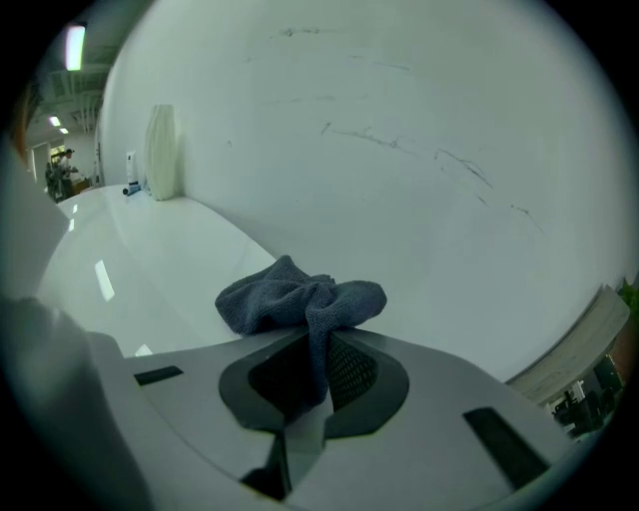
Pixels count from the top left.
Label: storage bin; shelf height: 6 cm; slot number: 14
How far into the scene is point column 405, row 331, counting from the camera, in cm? 24.8
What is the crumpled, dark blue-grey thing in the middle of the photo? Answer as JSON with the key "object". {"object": "cloth"}
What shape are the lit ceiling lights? Long and rectangular
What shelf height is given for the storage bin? 6 cm
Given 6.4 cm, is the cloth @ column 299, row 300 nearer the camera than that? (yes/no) no
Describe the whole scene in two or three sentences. A wide-angle view from a gripper shows a glossy white surface next to a white wall with dark scuff marks. A crumpled dark blue-grey cloth is at the gripper's tip, and a few items stand further back on the left. An indoor space with lit ceiling lights can be seen beyond.
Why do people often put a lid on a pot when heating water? A lid keeps the heat in, so the water boils sooner.
